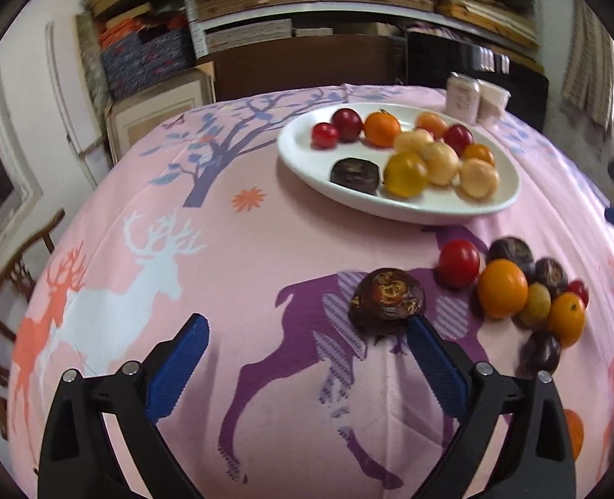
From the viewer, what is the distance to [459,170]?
0.185 meters

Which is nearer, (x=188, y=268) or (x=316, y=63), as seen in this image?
(x=188, y=268)

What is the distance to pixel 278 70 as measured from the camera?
0.880m

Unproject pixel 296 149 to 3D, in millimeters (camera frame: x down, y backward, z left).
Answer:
(-102, -241, 11)

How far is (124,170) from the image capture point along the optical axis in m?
0.303

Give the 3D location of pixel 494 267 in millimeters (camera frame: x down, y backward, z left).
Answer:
(11, -119, -114)

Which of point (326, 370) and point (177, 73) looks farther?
point (177, 73)

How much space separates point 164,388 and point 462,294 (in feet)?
0.559

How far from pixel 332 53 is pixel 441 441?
120.8 centimetres

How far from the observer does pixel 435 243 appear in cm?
17.0

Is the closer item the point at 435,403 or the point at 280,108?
the point at 435,403

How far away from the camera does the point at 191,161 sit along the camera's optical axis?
29.4cm

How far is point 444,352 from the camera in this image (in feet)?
0.253

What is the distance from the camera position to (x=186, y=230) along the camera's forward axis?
0.203m

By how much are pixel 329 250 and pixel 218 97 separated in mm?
1104

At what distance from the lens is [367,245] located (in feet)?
0.571

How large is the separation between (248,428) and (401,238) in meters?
0.160

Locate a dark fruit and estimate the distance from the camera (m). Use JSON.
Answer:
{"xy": [387, 301], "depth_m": 0.118}
